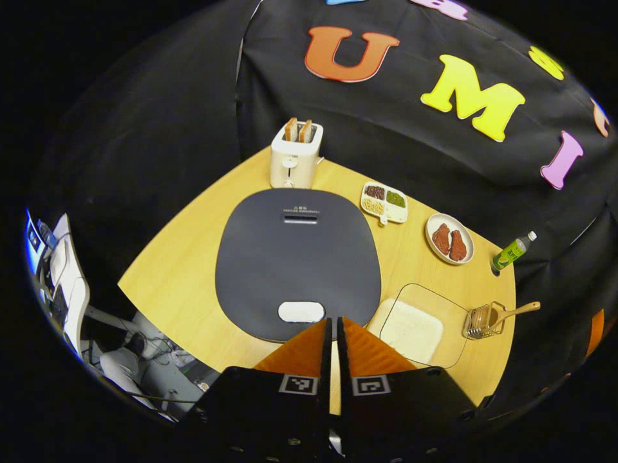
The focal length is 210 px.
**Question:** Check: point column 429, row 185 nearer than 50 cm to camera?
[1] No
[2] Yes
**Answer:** 1

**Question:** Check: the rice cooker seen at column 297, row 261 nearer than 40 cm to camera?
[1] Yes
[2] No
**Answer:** 1

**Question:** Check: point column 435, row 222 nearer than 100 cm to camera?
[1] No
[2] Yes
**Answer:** 2

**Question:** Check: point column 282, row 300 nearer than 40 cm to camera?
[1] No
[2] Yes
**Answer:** 2

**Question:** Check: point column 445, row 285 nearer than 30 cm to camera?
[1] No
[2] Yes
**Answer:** 1

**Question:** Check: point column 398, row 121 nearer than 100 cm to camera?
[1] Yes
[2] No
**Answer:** 1

